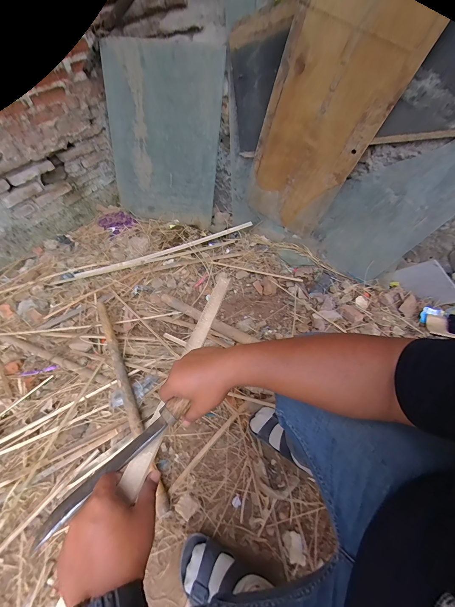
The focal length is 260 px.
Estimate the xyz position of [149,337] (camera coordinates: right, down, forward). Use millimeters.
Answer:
(-310, 136, 1020)

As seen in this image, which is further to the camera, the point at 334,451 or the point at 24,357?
the point at 24,357

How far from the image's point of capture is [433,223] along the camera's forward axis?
2.842ft

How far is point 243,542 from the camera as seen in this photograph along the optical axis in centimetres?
61.3

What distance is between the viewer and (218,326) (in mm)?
936

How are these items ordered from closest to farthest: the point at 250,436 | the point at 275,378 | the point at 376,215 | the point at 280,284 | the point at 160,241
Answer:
the point at 275,378 < the point at 250,436 < the point at 376,215 < the point at 280,284 < the point at 160,241

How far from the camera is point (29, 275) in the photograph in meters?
1.269

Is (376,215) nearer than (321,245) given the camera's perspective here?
Yes

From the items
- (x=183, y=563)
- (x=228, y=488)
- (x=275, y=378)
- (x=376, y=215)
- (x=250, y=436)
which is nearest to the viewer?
(x=275, y=378)

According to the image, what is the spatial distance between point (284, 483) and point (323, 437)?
0.395 m

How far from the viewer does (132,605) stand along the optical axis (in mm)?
231

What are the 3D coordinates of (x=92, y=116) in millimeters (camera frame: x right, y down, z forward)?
(-705, -980, 1339)

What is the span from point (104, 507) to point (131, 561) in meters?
0.059

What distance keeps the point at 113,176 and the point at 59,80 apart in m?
0.458

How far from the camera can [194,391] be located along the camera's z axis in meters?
0.361

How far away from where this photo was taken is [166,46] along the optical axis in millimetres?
1025

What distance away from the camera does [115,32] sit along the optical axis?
1.128 m

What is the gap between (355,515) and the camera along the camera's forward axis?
353 mm

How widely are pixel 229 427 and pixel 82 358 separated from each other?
595 millimetres

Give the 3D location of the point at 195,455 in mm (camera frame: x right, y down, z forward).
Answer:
(-91, 436, 735)

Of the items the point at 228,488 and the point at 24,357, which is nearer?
the point at 228,488

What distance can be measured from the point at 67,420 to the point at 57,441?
0.060 meters

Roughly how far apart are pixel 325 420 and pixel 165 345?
2.227 ft
